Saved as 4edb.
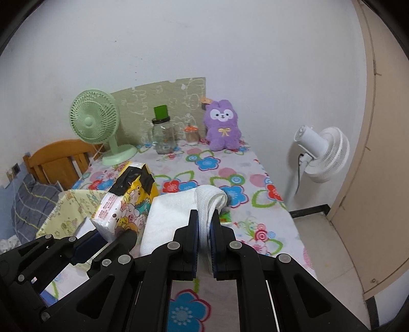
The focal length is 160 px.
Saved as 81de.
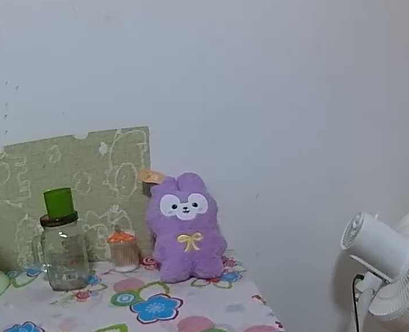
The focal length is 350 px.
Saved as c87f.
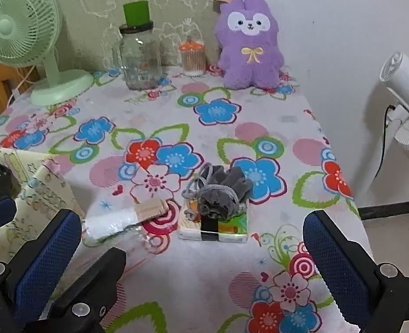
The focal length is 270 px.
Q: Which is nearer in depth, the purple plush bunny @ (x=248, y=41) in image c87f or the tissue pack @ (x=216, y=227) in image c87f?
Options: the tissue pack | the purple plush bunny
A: the tissue pack
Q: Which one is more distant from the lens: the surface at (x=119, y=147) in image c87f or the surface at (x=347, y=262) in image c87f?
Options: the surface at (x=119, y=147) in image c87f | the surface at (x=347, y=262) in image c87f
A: the surface at (x=119, y=147) in image c87f
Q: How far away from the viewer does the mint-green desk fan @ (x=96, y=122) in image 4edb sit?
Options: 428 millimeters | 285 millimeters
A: 428 millimeters
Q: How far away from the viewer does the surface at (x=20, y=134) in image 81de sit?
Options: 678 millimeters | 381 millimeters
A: 678 millimeters
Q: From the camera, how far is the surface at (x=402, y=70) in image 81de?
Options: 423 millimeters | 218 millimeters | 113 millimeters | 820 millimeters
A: 820 millimeters
